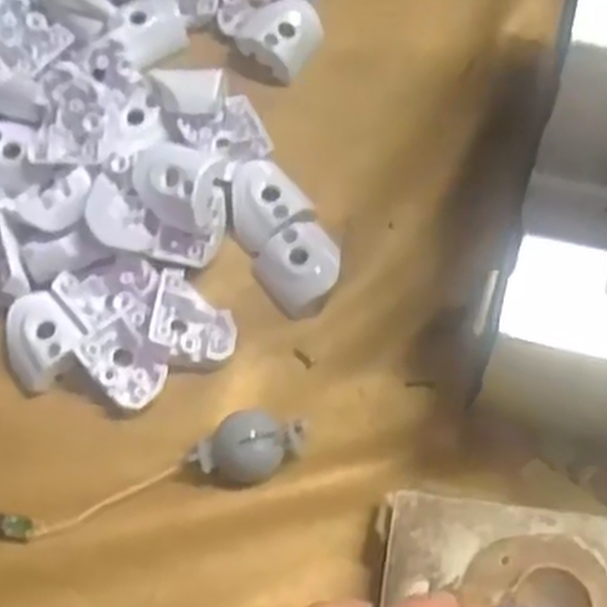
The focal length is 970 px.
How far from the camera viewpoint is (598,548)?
307mm

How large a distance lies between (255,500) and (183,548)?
2.9cm

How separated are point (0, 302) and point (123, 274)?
4.6 centimetres

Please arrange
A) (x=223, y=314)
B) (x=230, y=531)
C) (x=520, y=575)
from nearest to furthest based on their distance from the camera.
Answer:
(x=520, y=575), (x=230, y=531), (x=223, y=314)

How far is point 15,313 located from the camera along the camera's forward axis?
365 millimetres

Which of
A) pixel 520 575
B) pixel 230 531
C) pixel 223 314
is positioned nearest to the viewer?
pixel 520 575

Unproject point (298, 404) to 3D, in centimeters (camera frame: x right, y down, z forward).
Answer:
(-0.2, 3.7, 35.8)

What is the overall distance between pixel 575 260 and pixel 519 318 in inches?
1.04

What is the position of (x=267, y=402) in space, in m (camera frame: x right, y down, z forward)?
(-0.013, 0.036, 0.357)

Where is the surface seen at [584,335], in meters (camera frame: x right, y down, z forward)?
(0.083, 0.009, 0.283)

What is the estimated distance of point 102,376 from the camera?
0.355m

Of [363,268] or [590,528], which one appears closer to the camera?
[590,528]

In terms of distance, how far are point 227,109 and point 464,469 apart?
6.99 inches

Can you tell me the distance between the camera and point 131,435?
14.03 inches

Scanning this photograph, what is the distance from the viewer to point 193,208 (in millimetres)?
365

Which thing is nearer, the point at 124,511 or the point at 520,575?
the point at 520,575

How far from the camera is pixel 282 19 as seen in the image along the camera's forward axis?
420 mm

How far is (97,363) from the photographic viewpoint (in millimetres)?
356

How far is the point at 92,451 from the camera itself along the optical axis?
0.355 m

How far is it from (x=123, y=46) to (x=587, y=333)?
238 millimetres

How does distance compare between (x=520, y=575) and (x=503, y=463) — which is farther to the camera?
(x=503, y=463)

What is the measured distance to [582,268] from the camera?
0.290 meters

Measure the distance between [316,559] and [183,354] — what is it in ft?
0.288
